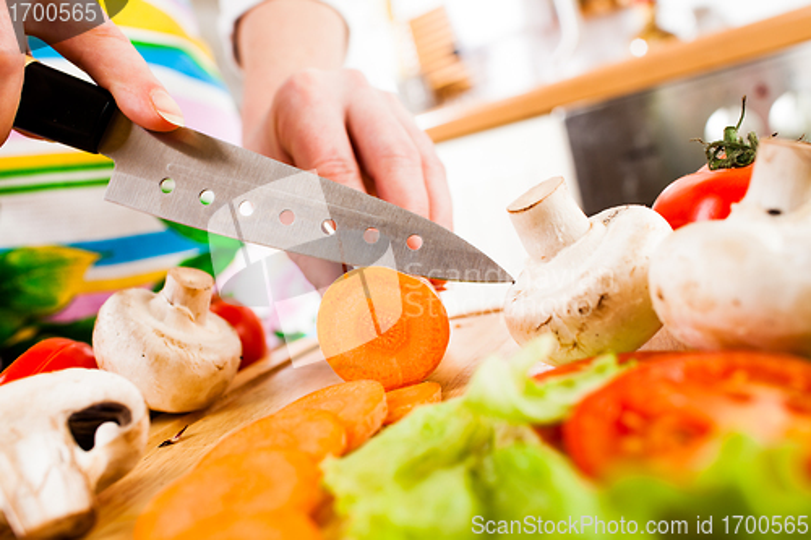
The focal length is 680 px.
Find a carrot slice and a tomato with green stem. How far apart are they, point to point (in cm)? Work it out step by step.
Carrot slice: at (287, 435), depth: about 20.0 cm
Tomato with green stem: at (712, 180), depth: about 28.4 cm
Gap across the image: about 18.3 cm
Depth gap = 28.4 - 20.0 = 8.4 cm
Total distance = sqrt(gap across the image^2 + depth gap^2) = sqrt(18.3^2 + 8.4^2) = 20.1 cm
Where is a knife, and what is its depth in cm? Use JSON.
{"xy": [239, 188], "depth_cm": 29.1}
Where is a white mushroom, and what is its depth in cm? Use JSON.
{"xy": [583, 274], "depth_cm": 23.3}
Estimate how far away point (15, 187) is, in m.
0.400
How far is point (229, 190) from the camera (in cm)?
29.1
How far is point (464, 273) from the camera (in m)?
0.289
